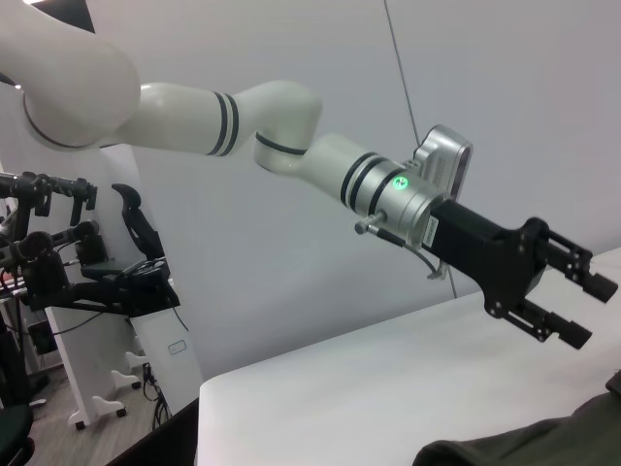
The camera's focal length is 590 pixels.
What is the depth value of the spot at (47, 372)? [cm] 529.9
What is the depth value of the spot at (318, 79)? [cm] 85.3
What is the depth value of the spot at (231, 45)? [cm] 83.1
